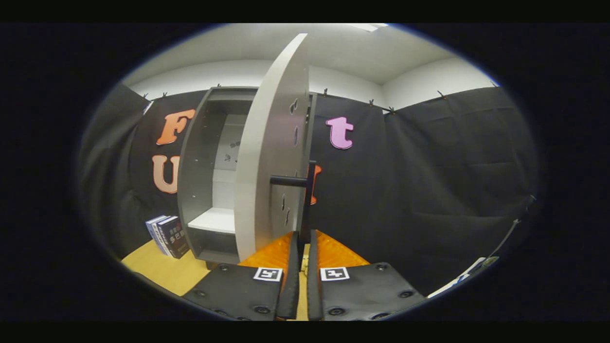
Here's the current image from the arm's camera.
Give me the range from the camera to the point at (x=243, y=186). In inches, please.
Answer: 3.9 inches
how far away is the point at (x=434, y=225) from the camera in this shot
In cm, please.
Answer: 65.0 centimetres
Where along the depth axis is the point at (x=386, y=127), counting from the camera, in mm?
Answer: 1117 millimetres
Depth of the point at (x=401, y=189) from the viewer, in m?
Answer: 0.951 metres
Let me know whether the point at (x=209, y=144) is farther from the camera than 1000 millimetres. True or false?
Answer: false
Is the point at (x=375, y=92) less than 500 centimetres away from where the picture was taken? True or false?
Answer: true
